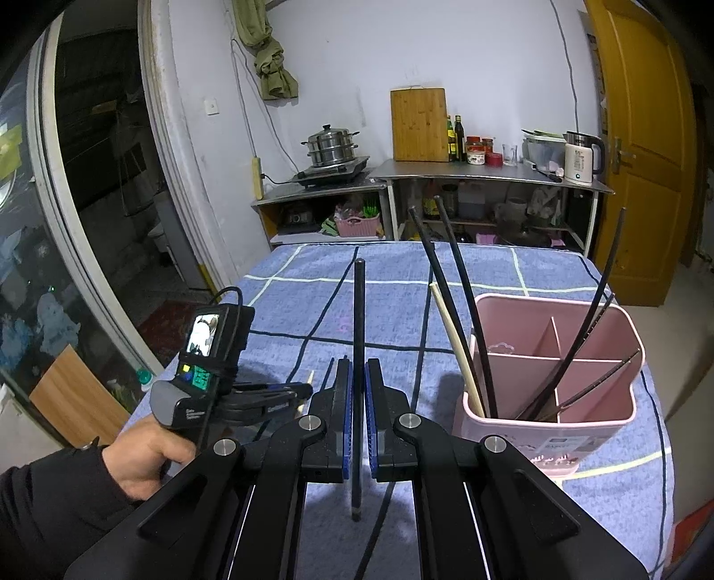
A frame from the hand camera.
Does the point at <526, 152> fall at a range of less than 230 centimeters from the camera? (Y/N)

Y

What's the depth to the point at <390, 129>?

~135.1 centimeters

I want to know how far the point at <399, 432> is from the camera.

~7.5 centimeters

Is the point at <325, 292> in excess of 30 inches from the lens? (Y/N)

N

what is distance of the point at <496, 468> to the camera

~5.5 centimeters

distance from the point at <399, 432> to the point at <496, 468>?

~3.1 centimeters

